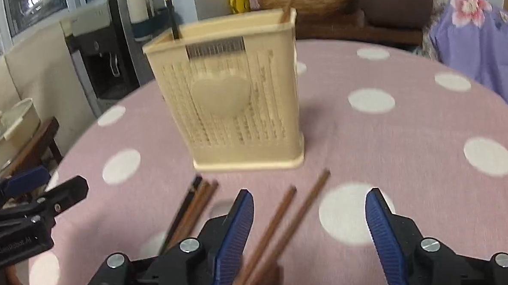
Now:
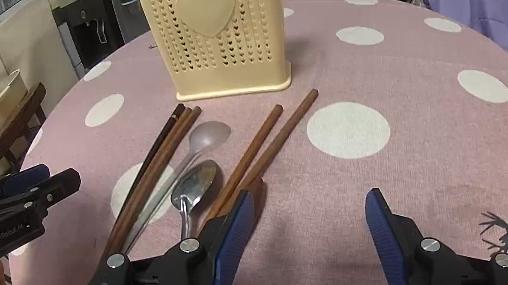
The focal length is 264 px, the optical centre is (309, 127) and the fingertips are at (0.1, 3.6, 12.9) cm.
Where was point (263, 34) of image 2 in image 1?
[277, 115]
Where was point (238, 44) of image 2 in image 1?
[253, 122]
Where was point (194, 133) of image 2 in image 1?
[212, 211]
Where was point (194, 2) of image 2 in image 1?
[209, 89]
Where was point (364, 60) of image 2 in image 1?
[375, 132]
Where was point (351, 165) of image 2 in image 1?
[359, 251]
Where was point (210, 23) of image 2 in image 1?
[226, 106]
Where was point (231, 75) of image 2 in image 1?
[247, 150]
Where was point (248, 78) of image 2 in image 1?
[263, 153]
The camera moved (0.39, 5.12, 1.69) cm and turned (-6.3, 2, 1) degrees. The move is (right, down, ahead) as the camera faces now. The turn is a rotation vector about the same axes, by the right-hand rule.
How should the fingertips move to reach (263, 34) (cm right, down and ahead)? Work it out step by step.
Same point in image 1: (277, 115)
Lens distortion: too large to triangulate
Depth by eye: about 23.0 cm
Right of the camera: about -4.3 cm
Down from the camera: about -8.6 cm
Offset = (right, down, depth) - fingertips = (-4.3, -8.6, 23.0) - (0.1, 3.6, 12.9) = (-4.4, -12.2, 10.1) cm
Would the fingertips close on that exact spot? no
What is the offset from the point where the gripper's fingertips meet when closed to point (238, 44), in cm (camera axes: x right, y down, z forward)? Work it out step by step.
Same point in image 1: (253, 122)
Lens distortion: too large to triangulate
Depth by eye: about 23.5 cm
Right of the camera: about -6.7 cm
Down from the camera: about -7.9 cm
Offset = (right, down, depth) - fingertips = (-6.7, -7.9, 23.5) - (0.1, 3.6, 12.9) = (-6.8, -11.5, 10.6) cm
Would the fingertips close on that exact spot? no
